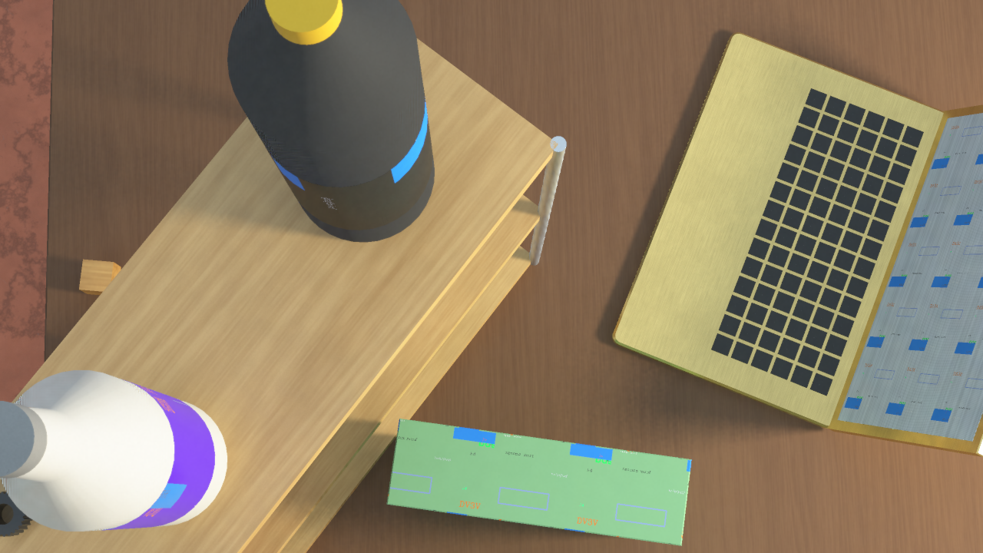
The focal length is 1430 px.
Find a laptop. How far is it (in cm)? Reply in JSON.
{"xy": [823, 253], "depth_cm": 130.3}
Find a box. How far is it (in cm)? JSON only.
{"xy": [539, 481], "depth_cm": 100.1}
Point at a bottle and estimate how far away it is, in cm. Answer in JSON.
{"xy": [339, 109], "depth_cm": 63.3}
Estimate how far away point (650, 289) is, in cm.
129.8
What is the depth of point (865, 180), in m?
1.315
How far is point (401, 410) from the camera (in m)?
1.273
